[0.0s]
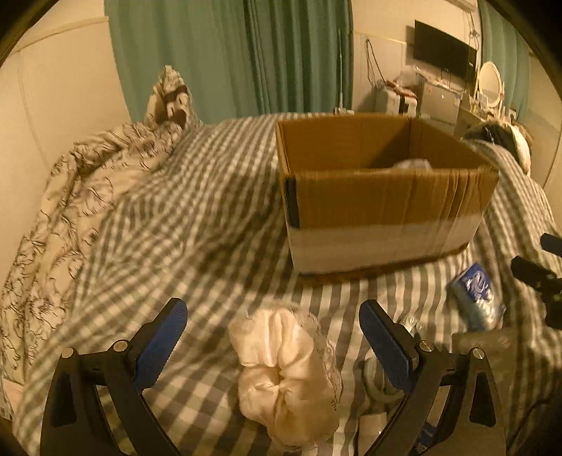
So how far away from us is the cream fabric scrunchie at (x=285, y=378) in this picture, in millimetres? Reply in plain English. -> Around 102 millimetres.
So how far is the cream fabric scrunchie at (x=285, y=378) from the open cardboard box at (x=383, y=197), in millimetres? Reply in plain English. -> Approximately 127 millimetres.
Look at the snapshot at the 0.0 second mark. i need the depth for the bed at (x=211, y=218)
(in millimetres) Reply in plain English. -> 287 millimetres or so.
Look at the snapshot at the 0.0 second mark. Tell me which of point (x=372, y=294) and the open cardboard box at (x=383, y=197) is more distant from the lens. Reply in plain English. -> The farther one is point (x=372, y=294).
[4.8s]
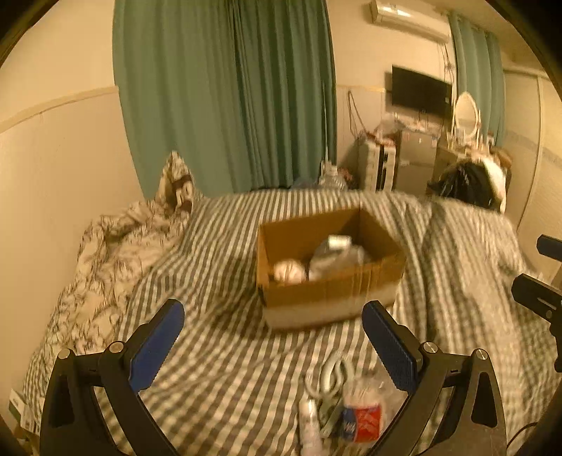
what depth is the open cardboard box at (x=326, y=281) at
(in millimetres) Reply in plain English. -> I'd estimate 260 millimetres.
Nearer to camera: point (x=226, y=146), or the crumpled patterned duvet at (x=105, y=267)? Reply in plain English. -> The crumpled patterned duvet at (x=105, y=267) sits closer.
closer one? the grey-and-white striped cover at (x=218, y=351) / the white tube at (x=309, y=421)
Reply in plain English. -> The white tube sits closer.
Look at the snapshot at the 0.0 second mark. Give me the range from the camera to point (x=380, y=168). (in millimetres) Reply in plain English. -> 295 millimetres or so.
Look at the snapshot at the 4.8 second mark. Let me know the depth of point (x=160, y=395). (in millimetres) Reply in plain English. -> Approximately 188 millimetres.
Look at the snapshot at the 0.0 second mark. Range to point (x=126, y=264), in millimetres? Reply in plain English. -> That's 215 millimetres.
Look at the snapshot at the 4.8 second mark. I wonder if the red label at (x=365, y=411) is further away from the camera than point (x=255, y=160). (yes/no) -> No.
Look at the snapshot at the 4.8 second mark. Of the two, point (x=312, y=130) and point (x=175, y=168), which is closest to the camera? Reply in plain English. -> point (x=175, y=168)
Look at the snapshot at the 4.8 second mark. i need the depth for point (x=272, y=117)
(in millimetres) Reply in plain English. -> I'd say 1933 millimetres.
